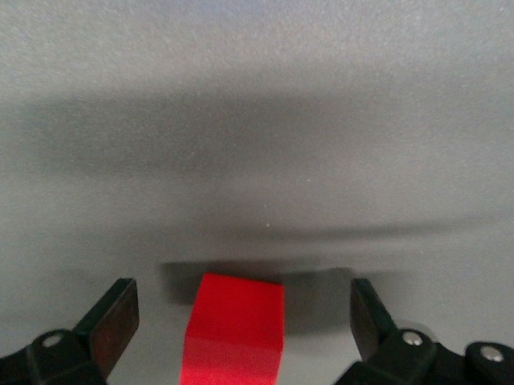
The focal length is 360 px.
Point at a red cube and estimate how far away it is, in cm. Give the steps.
Pixel: (235, 330)
Edge pixels: (186, 329), (283, 342)
Span in pixels = √((283 - 186)² + (342 - 329)²) = 98 px
Real span ≈ 3.3 cm
Distance = focal length × real span / span in pixels = 360 × 3.3 / 98 = 12.1 cm
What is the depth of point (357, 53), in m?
0.126
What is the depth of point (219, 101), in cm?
13.2
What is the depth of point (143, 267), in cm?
15.4
